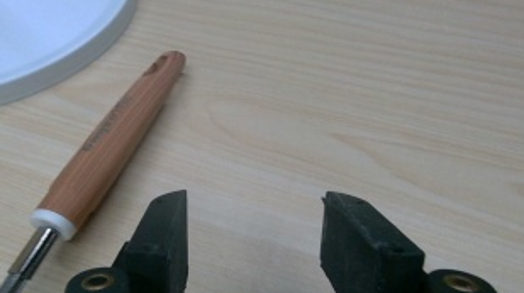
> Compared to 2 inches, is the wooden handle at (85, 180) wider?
no
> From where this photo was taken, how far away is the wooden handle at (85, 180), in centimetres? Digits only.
15.1
